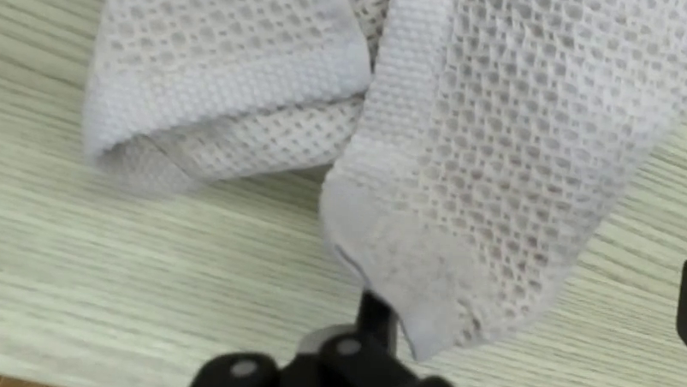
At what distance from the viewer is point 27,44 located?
21.6 cm

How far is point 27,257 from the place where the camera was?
22.0cm

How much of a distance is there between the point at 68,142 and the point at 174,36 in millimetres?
64

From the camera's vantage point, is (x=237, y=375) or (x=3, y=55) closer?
(x=237, y=375)

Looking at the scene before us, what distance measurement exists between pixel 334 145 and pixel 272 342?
0.273ft

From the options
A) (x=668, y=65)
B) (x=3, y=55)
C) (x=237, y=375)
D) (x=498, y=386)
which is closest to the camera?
(x=237, y=375)

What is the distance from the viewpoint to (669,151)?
249 millimetres

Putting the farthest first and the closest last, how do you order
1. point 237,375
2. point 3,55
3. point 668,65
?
point 3,55 → point 668,65 → point 237,375

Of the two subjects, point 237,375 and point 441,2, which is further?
point 441,2

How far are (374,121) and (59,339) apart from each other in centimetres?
13.2

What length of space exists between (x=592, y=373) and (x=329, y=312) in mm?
116

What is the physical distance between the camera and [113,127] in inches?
7.08

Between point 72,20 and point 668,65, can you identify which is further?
point 72,20

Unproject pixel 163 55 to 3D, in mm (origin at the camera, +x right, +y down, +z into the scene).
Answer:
(-48, -38, 181)

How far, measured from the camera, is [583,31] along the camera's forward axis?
0.164 metres

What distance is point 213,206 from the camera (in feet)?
0.743

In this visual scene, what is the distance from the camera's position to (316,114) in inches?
7.47

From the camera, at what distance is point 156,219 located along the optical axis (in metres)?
0.224

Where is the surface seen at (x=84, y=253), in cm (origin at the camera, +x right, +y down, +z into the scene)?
(-8.6, 2.1, 22.2)

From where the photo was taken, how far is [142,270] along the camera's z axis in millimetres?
225

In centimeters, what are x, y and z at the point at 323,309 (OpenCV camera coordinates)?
(-0.7, 4.3, 23.4)

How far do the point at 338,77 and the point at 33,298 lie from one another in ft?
0.418

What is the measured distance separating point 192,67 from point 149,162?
3.6 cm
